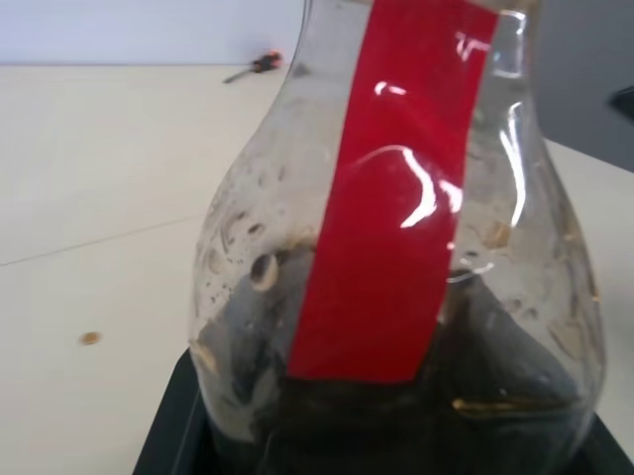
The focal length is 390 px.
1. Estimate the distance that separates pixel 608,441 and pixel 182,381. Measure in inches. Round it.
It's about 3 inches.
